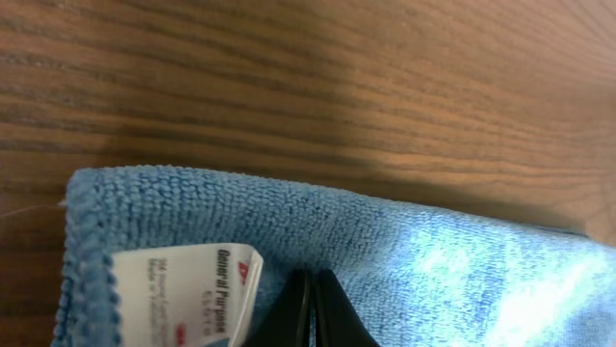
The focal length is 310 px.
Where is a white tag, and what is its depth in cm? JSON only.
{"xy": [187, 284], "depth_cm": 7.5}
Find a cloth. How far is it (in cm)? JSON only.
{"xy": [456, 279], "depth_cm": 12.4}
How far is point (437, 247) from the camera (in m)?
0.115
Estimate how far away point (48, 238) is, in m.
0.067
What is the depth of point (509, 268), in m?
0.139
